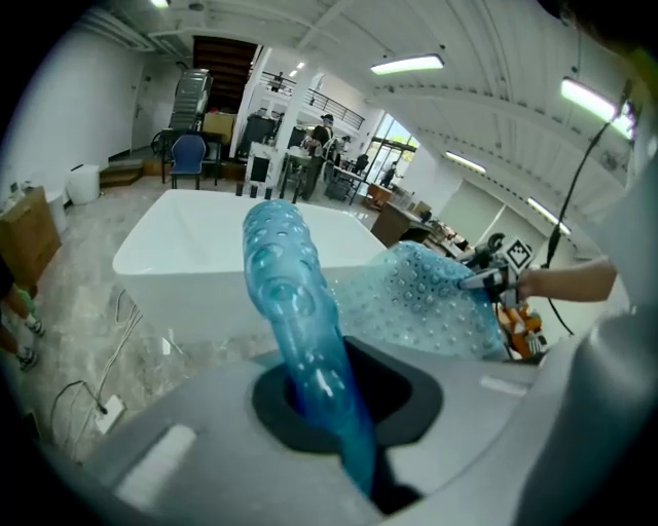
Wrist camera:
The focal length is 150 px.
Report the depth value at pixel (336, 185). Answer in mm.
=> 3653 millimetres
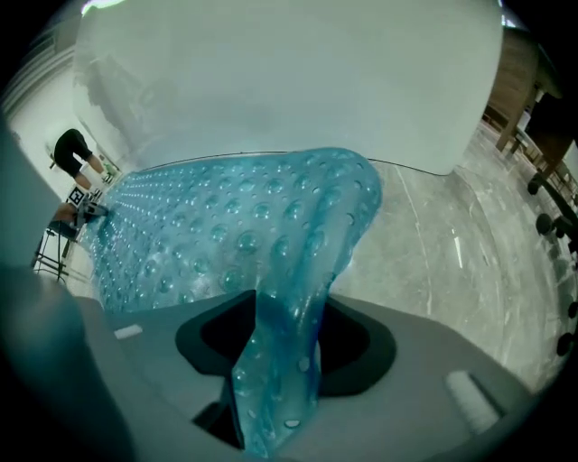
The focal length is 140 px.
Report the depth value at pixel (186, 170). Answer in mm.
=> 240 millimetres
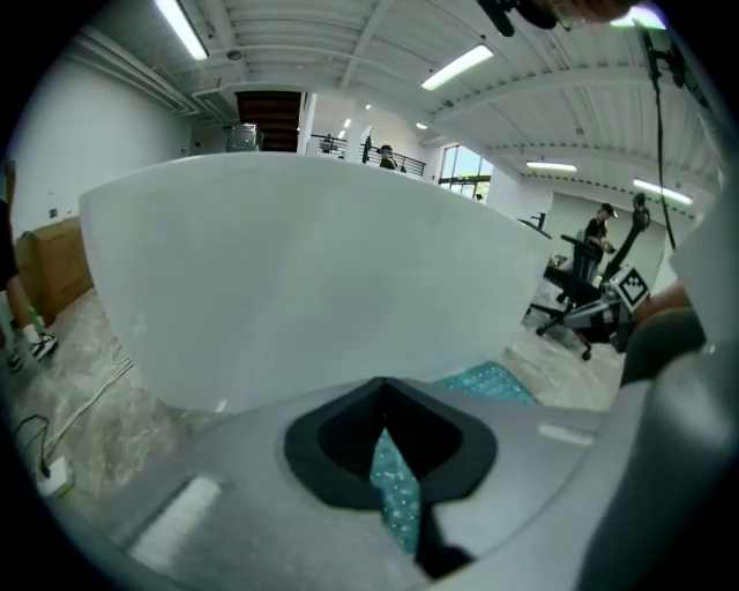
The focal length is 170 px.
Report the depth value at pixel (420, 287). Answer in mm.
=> 357 millimetres
